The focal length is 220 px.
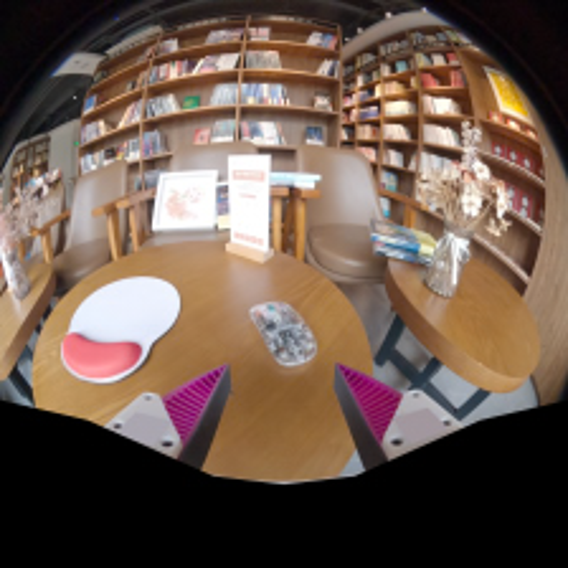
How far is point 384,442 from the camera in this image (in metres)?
0.06

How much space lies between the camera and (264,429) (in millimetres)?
182

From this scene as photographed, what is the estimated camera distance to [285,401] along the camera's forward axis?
0.691ft

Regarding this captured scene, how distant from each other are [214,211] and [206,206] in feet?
0.15

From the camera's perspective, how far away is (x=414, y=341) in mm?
975

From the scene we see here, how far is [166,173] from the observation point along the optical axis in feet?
2.78

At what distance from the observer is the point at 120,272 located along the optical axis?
402 millimetres

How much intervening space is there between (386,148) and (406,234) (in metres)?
2.78

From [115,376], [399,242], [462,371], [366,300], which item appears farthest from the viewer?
[366,300]

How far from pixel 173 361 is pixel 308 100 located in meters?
2.36

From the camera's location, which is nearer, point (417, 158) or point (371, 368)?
point (371, 368)

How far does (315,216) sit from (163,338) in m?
0.93

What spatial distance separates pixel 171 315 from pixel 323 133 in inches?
81.98

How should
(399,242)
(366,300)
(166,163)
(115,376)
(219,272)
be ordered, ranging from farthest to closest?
1. (166,163)
2. (366,300)
3. (399,242)
4. (219,272)
5. (115,376)

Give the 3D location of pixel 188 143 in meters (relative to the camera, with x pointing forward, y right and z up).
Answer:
(1.689, -0.926, 1.359)

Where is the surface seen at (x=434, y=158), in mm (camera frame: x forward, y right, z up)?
(1567, 1526, 1263)

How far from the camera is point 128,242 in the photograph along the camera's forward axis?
0.91m

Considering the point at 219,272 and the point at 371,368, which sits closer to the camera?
the point at 371,368

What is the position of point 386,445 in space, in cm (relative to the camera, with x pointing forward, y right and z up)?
(6.1, 4.0, -6.3)

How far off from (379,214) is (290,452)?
1212 mm

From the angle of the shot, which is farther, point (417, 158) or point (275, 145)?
point (417, 158)

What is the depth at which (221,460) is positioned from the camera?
0.483 feet

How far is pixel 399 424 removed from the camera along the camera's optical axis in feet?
0.24
